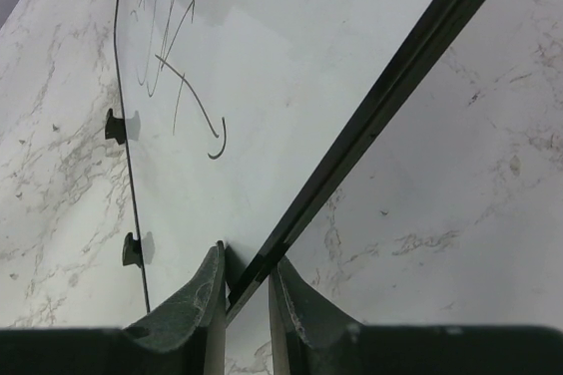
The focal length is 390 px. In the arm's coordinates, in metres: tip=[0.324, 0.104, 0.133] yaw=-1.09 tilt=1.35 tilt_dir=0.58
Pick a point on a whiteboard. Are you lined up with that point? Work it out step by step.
Whiteboard: pixel (249, 63)
Spot straight below the gripper: (249, 258)
Offset right in the image ≈ 0.020 m
Offset up in the image ≈ 0.055 m
Image right, in the arm's axes = (cos(yaw), sin(yaw)) = (cos(-1.09), sin(-1.09)) = (0.462, -0.887)
Image up, in the arm's axes = (-sin(yaw), cos(yaw)) = (0.887, 0.462)
Move = offset right · image right + offset up · image up = 0.020 · (0.462, -0.887) + 0.055 · (0.887, 0.462) = (0.058, 0.008) m
Goal = tip + move = (0.324, 0.104) + (0.058, 0.008) = (0.382, 0.112) m
Length of the move = √(0.058² + 0.008²) = 0.059 m
Lined up (within 0.02 m)? 0.059 ≥ 0.02, so no
